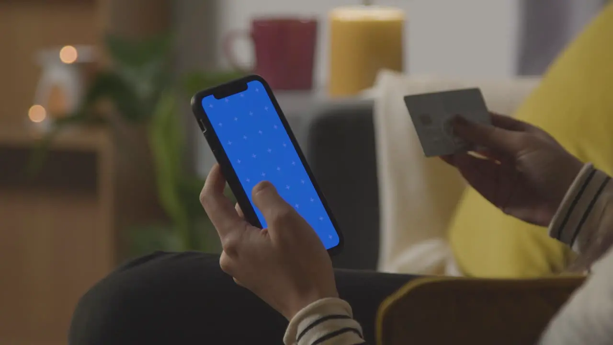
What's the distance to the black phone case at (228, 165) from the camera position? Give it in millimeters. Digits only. 822
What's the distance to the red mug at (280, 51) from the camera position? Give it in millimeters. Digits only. 1411
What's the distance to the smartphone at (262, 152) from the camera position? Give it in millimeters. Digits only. 847
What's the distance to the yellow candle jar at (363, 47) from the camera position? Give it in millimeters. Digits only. 1356
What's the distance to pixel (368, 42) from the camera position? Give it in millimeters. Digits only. 1354
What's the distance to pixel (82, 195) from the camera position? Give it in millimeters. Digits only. 1919
